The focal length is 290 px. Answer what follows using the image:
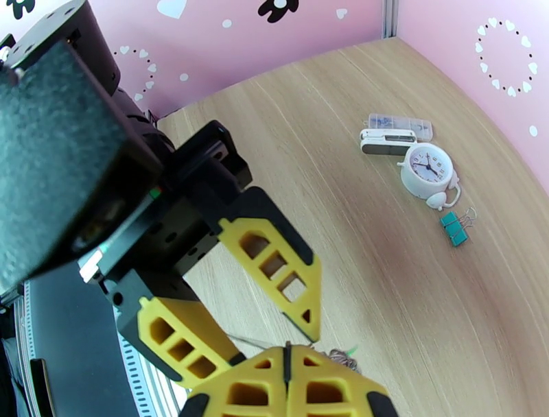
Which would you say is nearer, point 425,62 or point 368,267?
point 368,267

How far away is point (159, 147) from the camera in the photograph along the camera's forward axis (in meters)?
0.143

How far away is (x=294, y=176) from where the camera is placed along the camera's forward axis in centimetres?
48.7

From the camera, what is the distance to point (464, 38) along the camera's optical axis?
0.446m

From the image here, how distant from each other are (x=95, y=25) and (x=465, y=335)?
0.504 metres

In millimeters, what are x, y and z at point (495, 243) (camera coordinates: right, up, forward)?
(349, -45, 376)

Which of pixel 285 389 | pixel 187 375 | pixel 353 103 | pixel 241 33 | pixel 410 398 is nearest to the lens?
pixel 285 389

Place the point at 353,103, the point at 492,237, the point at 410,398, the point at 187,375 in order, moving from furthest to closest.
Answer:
the point at 353,103, the point at 492,237, the point at 410,398, the point at 187,375

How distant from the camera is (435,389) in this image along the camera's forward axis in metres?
0.301

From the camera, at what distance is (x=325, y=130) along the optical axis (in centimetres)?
52.3

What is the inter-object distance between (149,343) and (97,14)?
0.662 m

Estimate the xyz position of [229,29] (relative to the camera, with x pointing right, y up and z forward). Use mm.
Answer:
(-132, 442, 566)

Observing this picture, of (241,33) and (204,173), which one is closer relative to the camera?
(204,173)

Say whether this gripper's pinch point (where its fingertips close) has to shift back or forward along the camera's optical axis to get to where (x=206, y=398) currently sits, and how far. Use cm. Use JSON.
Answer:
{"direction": "back", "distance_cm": 3.0}

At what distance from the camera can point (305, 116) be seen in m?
0.548

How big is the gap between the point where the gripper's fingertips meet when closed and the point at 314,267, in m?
0.039

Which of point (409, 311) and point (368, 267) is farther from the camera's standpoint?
point (368, 267)

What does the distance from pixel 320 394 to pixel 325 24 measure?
801mm

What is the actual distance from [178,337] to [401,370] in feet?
1.114

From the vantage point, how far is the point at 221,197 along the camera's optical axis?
11.5 centimetres

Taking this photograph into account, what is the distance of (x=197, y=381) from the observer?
0.102 metres

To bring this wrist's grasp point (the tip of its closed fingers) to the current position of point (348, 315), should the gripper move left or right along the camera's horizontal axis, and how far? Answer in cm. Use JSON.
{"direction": "right", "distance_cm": 8.6}

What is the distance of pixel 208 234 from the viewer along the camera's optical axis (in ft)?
0.477

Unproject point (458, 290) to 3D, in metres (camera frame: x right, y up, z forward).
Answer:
(0.258, -0.111, 0.359)

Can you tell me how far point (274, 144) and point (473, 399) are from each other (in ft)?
1.830

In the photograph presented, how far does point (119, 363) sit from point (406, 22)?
3.386ft

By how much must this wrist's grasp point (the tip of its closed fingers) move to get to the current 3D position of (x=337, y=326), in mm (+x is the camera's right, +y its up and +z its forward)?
(70, -103, 281)
